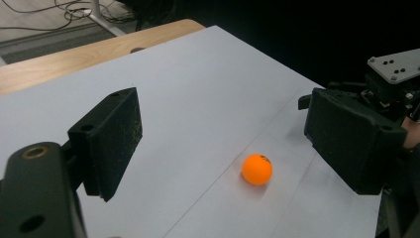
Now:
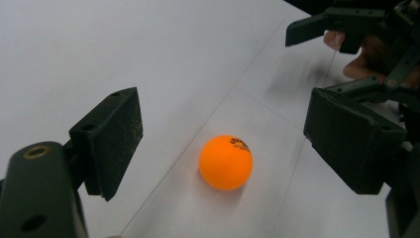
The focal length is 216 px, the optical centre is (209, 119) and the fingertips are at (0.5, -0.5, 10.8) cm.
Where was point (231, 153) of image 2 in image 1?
[260, 162]
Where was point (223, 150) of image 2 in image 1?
[256, 160]
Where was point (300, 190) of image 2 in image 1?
[303, 196]
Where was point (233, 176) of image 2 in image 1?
[260, 175]
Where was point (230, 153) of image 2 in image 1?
[259, 162]
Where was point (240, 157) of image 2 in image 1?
[265, 164]
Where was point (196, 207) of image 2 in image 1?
[238, 193]
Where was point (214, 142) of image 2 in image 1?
[251, 157]
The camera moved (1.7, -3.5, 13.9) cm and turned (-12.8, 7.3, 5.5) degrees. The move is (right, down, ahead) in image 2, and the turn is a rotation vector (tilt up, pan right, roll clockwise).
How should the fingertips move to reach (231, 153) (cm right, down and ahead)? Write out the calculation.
In image 1: (260, 162)
Lens distortion: small
Without the rotation = (260, 162) rotated by (12.8, -7.3, -5.5) degrees = (232, 109)
Parallax in y = 109 − 153 = -44 px
Pixels from centre = 109 − 119 = -10 px
Depth = (focal length × move down − pixels from centre × move ahead) / parallax = (216 × (-3.5) − (-10) × 13.9) / (-44) = (-756 − (-139)) / (-44) = -617 / (-44) = 14.0 cm
Right of the camera = (x − centre x) × depth / focal length = (231 − 209) × 14.0 / 216 = 1.4 cm
Down from the camera = (y − centre y) × depth / focal length = (153 − 119) × 14.0 / 216 = 2.2 cm
Offset = (right, down, depth) − fingertips = (1.4, 2.2, 14.0) − (0.5, -0.5, 10.8) = (0.9, 2.7, 3.2) cm
Is that point where the fingertips would close? no
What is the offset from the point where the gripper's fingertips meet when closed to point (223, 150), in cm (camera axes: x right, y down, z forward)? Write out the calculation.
In image 1: (256, 160)
Lens distortion: small
Without the rotation = (256, 160) rotated by (12.8, -7.3, -5.5) degrees = (229, 108)
Parallax in y = 108 − 150 = -42 px
Pixels from centre = 108 − 119 = -11 px
Depth = (focal length × move down − pixels from centre × move ahead) / parallax = (216 × (-3.5) − (-11) × 13.9) / (-42) = (-756 − (-152.9)) / (-42) = -603.1 / (-42) = 14.4 cm
Right of the camera = (x − centre x) × depth / focal length = (223 − 209) × 14.4 / 216 = 0.9 cm
Down from the camera = (y − centre y) × depth / focal length = (150 − 119) × 14.4 / 216 = 2.1 cm
Offset = (right, down, depth) − fingertips = (0.9, 2.1, 14.4) − (0.5, -0.5, 10.8) = (0.4, 2.6, 3.6) cm
Is that point where the fingertips would close? no
